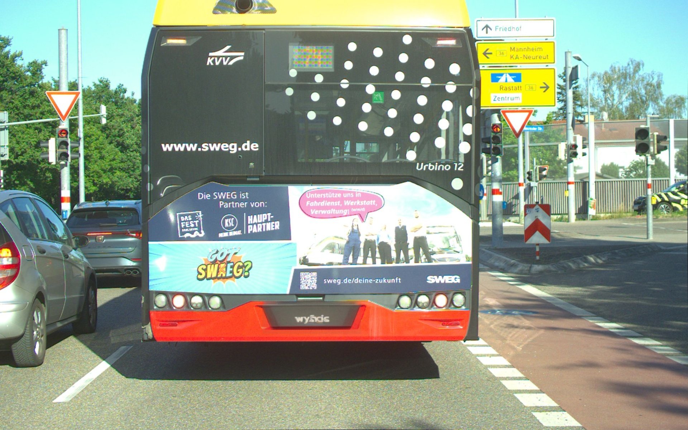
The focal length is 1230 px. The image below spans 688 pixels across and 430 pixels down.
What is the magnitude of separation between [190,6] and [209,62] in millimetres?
463

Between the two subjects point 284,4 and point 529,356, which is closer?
point 284,4

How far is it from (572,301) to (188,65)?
31.0 feet

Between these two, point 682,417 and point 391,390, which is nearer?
point 682,417

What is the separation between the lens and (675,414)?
28.1 feet

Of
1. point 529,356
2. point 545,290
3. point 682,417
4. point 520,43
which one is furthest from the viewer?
point 520,43

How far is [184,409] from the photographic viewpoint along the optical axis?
8.77 metres

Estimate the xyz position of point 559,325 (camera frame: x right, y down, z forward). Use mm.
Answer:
(2523, 1324, 14212)

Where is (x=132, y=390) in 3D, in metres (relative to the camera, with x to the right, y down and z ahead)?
(-1.61, 1.38, 9.45)

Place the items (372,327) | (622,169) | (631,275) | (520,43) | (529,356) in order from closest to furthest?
(372,327) < (529,356) < (631,275) < (520,43) < (622,169)

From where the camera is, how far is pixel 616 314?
15.6 m

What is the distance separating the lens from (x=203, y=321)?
906 cm

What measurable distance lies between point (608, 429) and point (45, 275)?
5.46 m

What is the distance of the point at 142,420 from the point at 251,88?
99.4 inches

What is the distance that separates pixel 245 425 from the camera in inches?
318

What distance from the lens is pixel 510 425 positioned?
8119 millimetres

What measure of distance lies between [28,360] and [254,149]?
3153mm

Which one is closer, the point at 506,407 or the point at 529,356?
the point at 506,407

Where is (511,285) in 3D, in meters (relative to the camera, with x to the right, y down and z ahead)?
(2.74, 1.19, 19.76)

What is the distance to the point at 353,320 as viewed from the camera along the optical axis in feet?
30.2

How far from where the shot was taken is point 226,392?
9.34 meters

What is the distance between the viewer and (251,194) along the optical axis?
9.09 meters

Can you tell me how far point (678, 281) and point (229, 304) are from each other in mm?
13556
